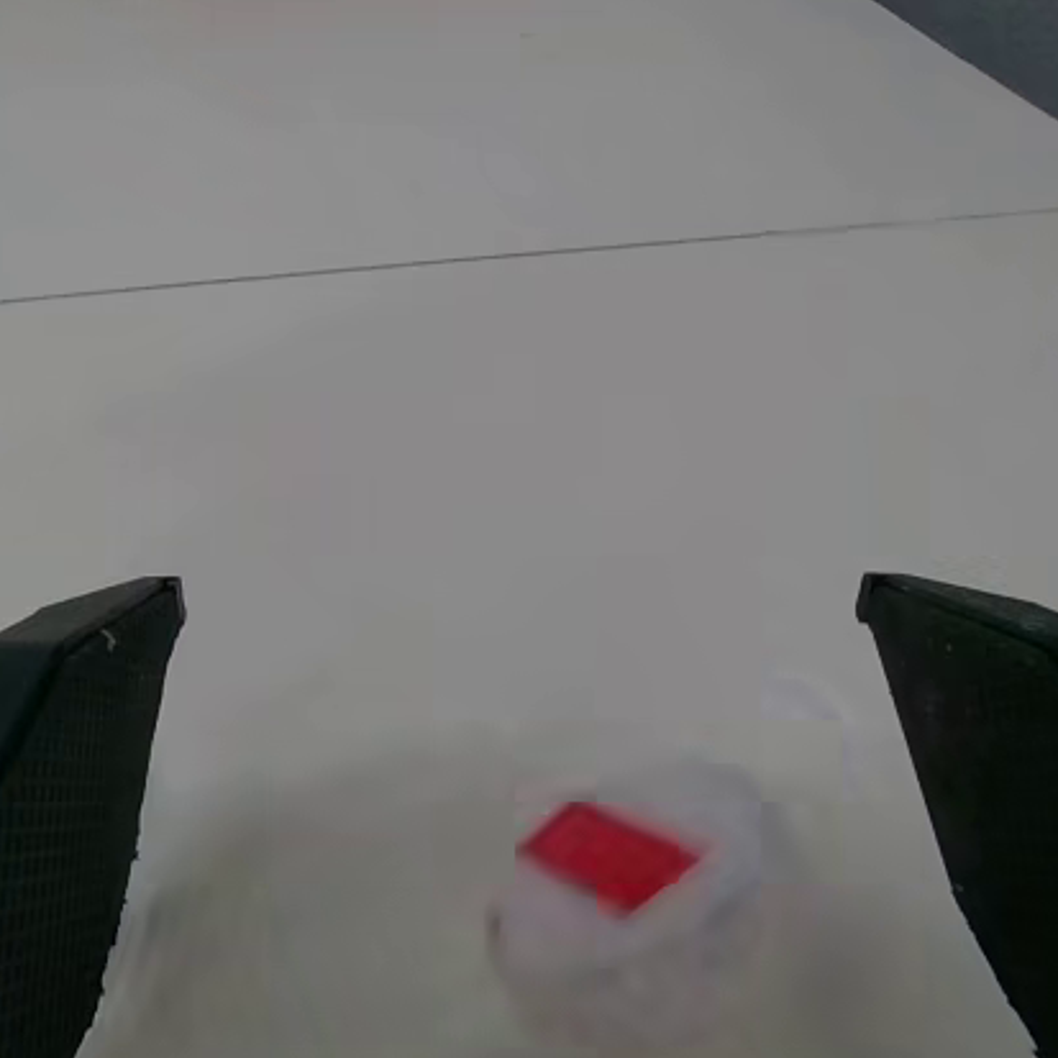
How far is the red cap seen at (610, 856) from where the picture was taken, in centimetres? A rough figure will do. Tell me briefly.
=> The camera is separated from the red cap seen at (610, 856) by 13 cm.
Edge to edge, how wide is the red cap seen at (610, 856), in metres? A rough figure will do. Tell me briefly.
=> To grasp the red cap seen at (610, 856), the gripper must open about 0.01 m.
